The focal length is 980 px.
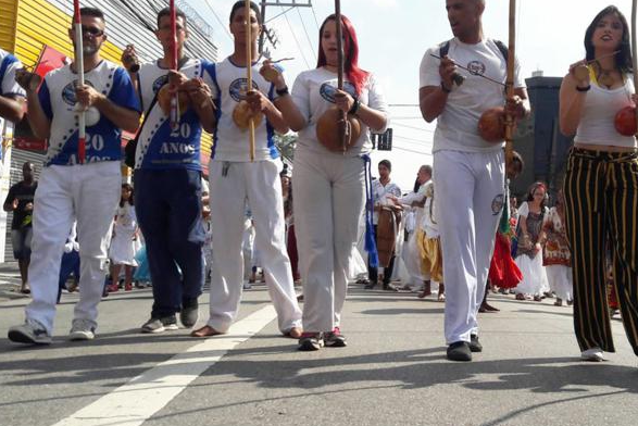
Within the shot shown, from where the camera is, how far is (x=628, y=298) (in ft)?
17.0

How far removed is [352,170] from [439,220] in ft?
2.21

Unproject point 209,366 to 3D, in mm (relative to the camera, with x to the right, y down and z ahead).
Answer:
(-518, 726, 4673)

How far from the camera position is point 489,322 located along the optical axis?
8576mm

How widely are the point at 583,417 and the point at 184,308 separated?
392cm

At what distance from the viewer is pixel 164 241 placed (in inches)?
267

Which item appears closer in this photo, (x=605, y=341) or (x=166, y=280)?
(x=605, y=341)

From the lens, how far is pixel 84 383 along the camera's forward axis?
415cm

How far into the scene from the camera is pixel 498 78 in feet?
18.2

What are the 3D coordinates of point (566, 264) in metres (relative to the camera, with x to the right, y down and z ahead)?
(3.60, 0.75, 14.17)

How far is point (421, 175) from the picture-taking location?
1423cm

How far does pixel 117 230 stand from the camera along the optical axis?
15621 millimetres

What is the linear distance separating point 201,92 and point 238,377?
2.27 m

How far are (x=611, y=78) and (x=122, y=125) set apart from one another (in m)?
2.95

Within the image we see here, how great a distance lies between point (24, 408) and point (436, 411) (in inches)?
58.5

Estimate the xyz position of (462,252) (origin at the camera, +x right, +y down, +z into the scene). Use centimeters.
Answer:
(79, 22, 541)

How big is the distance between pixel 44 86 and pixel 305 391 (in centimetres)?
323

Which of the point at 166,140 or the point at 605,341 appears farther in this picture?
the point at 166,140

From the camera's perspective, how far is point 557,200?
16897mm

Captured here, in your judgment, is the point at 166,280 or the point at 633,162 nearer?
the point at 633,162

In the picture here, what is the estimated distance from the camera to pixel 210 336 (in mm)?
6185
